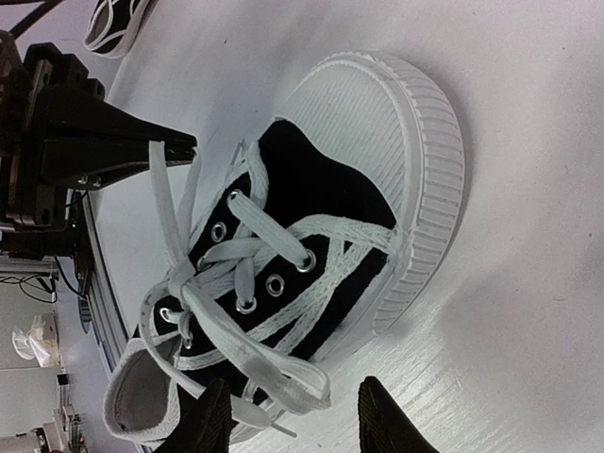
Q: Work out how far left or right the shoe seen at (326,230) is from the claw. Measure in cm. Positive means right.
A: 0.8
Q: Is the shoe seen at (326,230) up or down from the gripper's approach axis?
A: up
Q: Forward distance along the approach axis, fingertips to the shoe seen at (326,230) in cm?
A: 3.7
